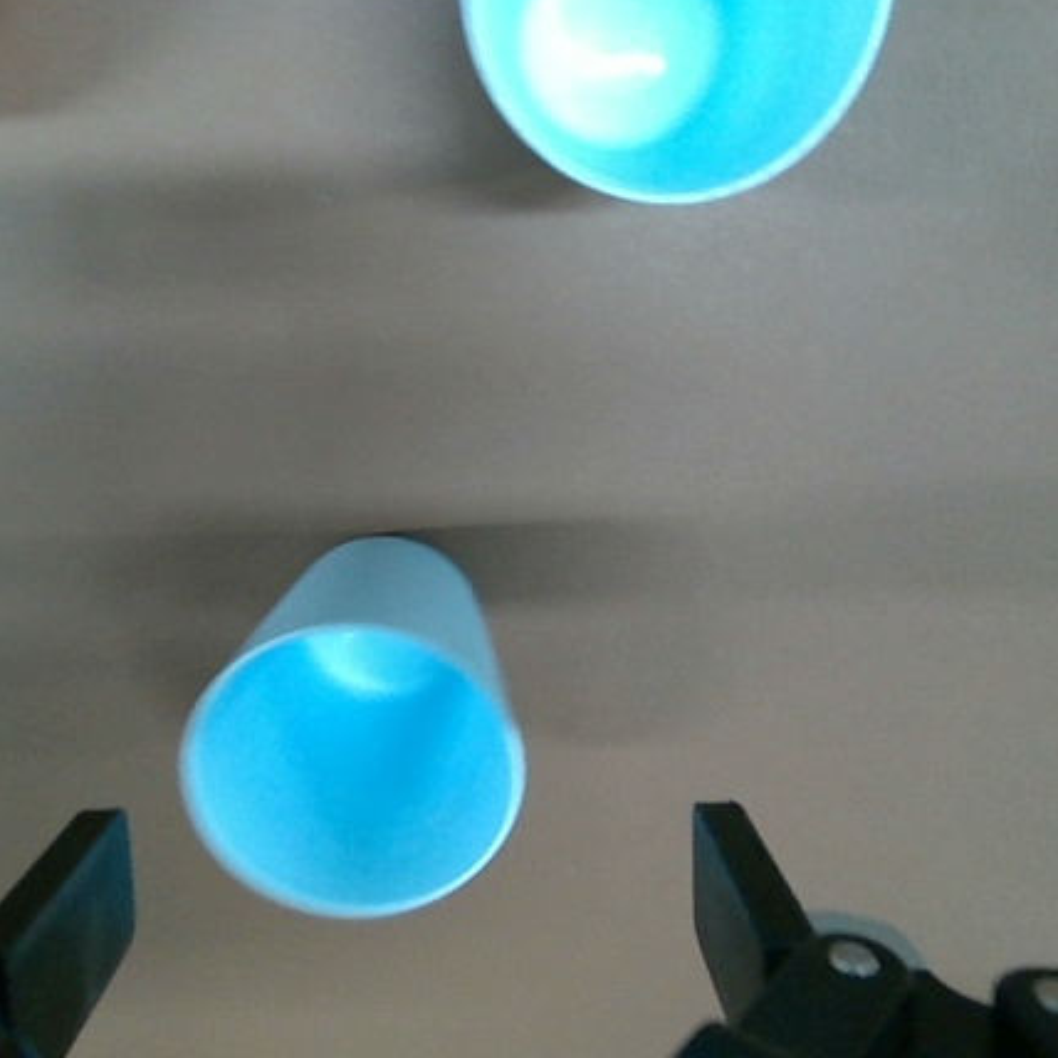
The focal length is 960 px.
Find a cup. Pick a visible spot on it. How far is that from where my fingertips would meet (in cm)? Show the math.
Where the fingertips would meet: at (415, 816), depth ≈ 16.4 cm
Cup: at (354, 762), depth ≈ 27.6 cm
Ahead = object depth − fingertip depth = 27.6 − 16.4 = 11.2 cm
Right of the fingertips ≈ -2.5 cm
Down from the fingertips ≈ 2.5 cm
Distance = √(ahead² + right² + down²) = √(11.2² + (-2.5)² + 2.5²) = 11.7 cm
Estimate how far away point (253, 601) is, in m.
0.297
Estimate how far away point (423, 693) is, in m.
0.299
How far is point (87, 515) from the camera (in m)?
0.288
